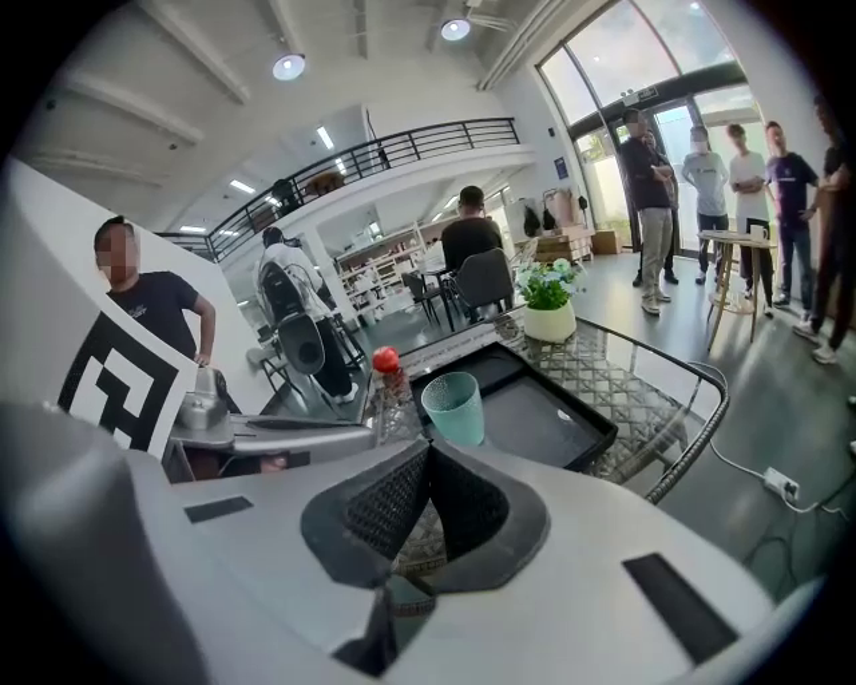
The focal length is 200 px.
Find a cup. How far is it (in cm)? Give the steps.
Pixel: (450, 398)
Edge pixels: (425, 408), (482, 408)
Span in the image = 482 - 425 = 57 px
True span: about 7.6 cm
Distance from the camera = focal length * true span / span in the image = 200 * 7.6 / 57 = 26.7 cm
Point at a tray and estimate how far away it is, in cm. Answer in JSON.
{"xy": [532, 419], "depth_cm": 27.3}
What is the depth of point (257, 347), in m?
2.375
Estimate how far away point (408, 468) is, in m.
0.081
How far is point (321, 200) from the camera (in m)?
3.073
